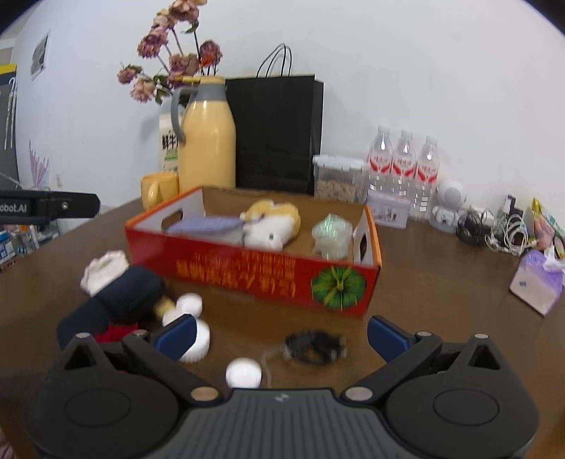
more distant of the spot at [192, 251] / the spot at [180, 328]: the spot at [192, 251]
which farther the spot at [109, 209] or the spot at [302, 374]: the spot at [109, 209]
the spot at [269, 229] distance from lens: 0.389 meters
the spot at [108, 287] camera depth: 0.241 meters
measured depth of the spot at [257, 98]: 0.568 meters
